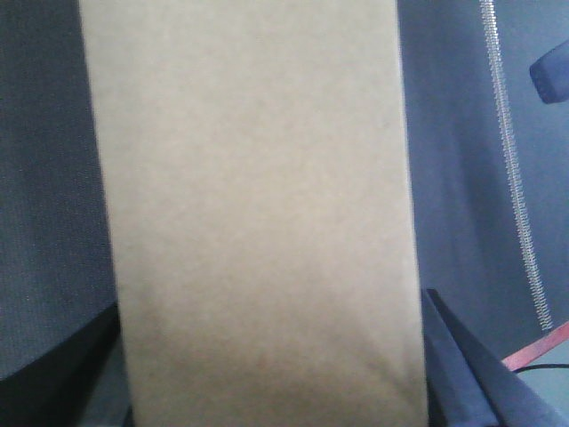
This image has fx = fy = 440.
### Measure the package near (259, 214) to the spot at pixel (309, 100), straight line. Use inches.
0.8 inches

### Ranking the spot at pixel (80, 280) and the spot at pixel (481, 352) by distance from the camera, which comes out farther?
the spot at pixel (80, 280)

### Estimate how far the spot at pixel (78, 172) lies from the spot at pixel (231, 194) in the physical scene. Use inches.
9.5 inches

